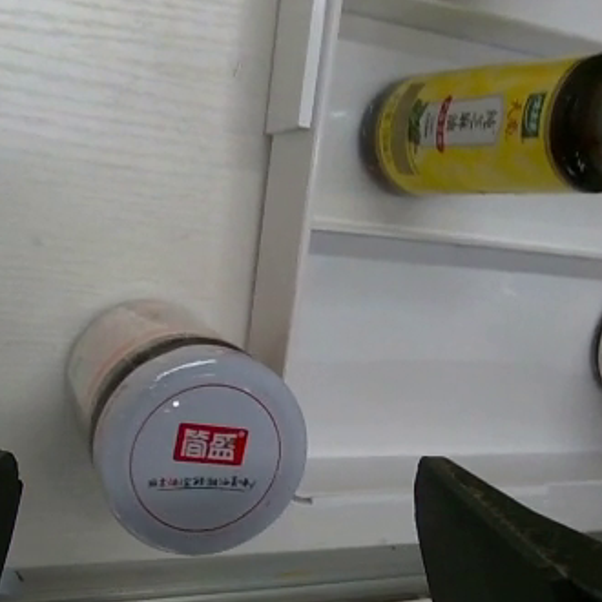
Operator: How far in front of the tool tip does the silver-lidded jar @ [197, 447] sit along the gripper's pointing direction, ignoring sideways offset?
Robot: 3.2 cm
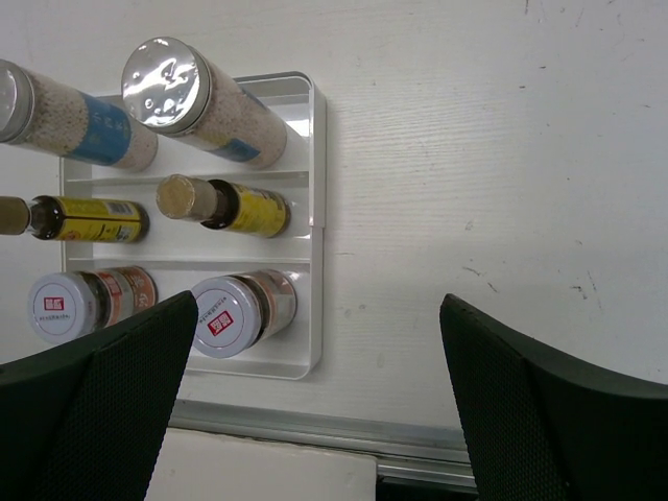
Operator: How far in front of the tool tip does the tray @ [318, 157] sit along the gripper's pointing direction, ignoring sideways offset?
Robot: 21.7 cm
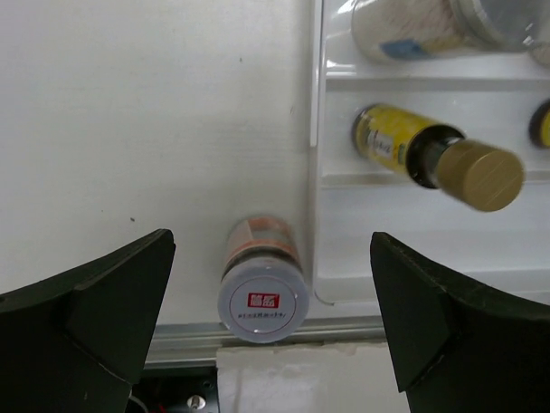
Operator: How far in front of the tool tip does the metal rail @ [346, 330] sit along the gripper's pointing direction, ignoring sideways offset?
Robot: 4.5 cm
